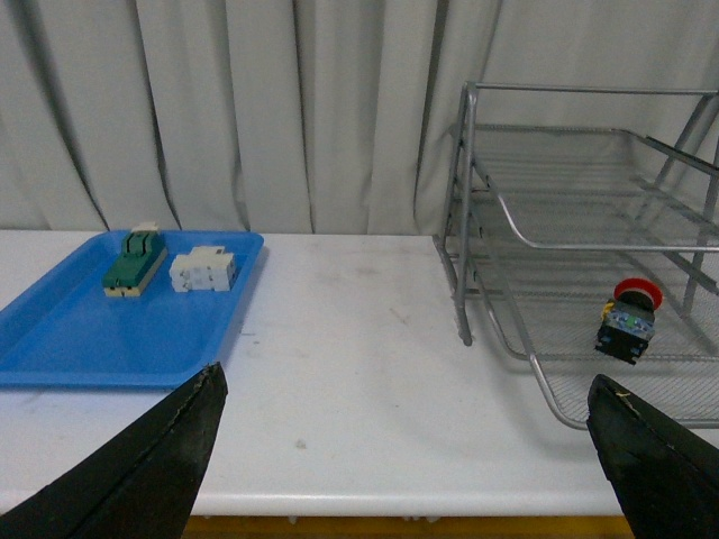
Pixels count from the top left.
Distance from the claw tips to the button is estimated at 13 inches.
